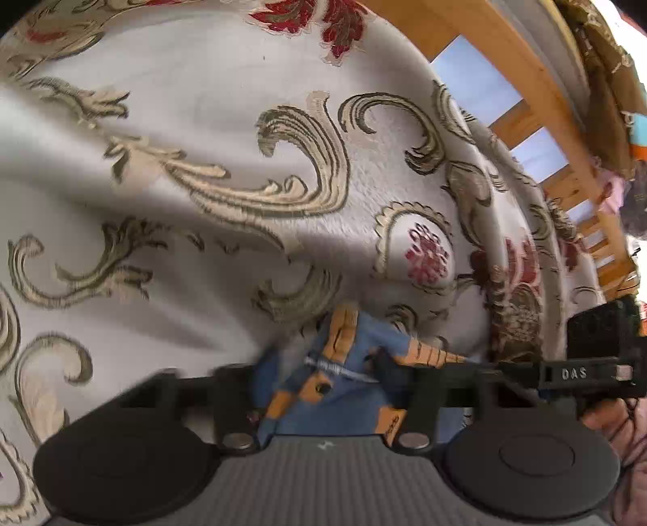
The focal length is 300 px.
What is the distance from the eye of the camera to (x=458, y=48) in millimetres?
233

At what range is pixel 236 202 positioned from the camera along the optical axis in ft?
0.348

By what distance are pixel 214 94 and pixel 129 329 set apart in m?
0.111

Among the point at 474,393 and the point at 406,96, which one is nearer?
the point at 474,393

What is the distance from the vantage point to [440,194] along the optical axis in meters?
0.175

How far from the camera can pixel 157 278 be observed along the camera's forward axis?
0.125 m

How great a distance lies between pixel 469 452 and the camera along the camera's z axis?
0.171 feet

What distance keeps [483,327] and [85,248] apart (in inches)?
10.69

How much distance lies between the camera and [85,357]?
0.313 feet

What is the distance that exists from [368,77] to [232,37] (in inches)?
3.13

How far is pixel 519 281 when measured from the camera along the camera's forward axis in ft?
0.743

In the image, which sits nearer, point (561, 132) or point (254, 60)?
point (254, 60)

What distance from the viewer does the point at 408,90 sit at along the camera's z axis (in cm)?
14.3

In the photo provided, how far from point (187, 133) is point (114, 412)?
10.3cm

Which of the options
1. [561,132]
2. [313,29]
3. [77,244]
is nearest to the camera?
[77,244]

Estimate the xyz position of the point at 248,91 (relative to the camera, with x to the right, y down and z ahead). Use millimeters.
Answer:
(-36, -89, 117)

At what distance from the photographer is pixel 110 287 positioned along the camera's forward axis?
0.353 ft

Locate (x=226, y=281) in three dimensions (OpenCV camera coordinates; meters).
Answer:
(-0.051, 0.000, 0.149)

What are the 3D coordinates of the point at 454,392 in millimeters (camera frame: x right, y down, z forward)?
(39, 34, 80)

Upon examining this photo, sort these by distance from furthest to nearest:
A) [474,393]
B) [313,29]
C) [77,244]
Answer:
1. [313,29]
2. [77,244]
3. [474,393]

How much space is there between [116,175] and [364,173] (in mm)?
118

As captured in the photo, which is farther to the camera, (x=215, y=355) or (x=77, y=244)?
(x=215, y=355)

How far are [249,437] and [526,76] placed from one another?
43.2 centimetres
